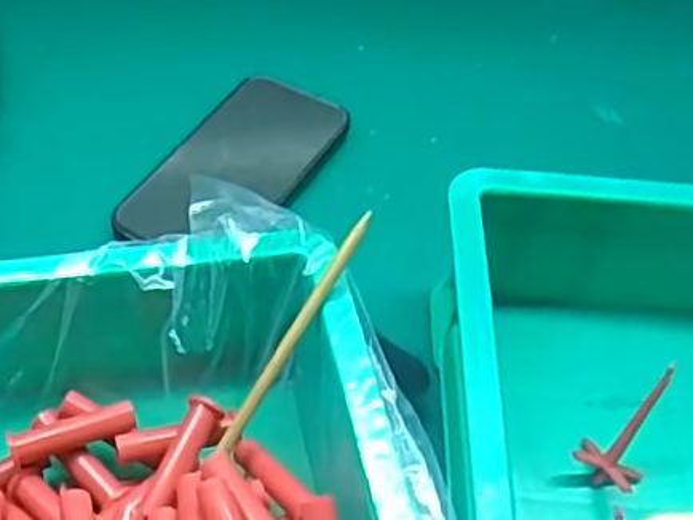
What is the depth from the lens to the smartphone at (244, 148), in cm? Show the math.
Opposite edges: (126, 239), (285, 83)
Physical span across the line of sight: about 12.4 cm
Apparent span = sqrt((285 - 126)^2 + (239 - 83)^2) = 223 px
Focal length: about 940 px
Distance = focal length * physical span / apparent span = 940 * 12.4 / 223 = 52.3 cm
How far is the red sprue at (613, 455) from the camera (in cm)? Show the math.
Opposite edges: (572, 455), (675, 366)
Physical span across the line of sight: about 5.8 cm
Apparent span = sqrt((675 - 572)^2 + (455 - 366)^2) = 136 px
Distance = focal length * physical span / apparent span = 940 * 5.8 / 136 = 40.1 cm
